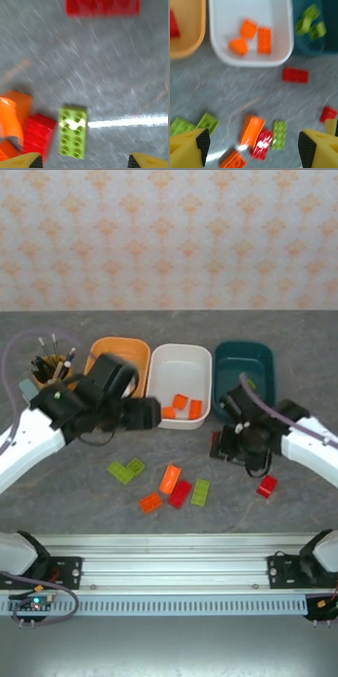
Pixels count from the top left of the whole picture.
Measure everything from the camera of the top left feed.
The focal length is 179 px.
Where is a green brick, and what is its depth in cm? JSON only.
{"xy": [73, 131], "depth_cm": 20.6}
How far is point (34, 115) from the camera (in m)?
0.221
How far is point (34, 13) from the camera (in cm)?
19.0
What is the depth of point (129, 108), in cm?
19.2
